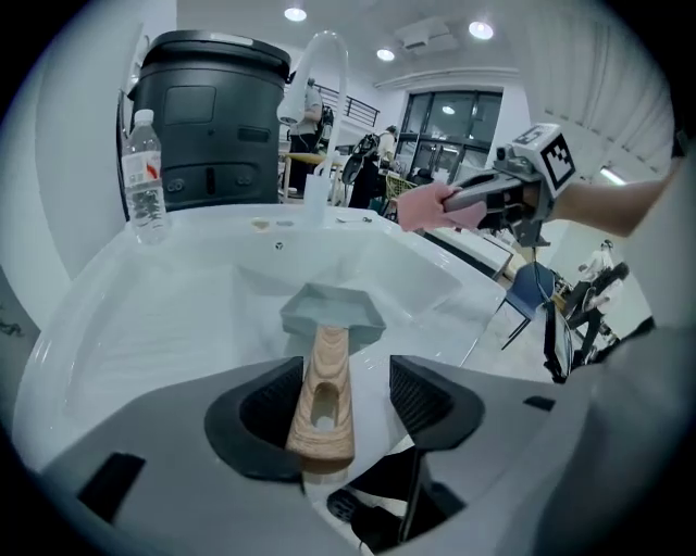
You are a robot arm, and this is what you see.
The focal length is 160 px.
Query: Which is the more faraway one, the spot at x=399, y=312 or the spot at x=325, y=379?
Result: The spot at x=399, y=312.
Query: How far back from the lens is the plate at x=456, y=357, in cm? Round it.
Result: Not found.
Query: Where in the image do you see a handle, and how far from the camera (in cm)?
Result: x=323, y=391, 9 centimeters
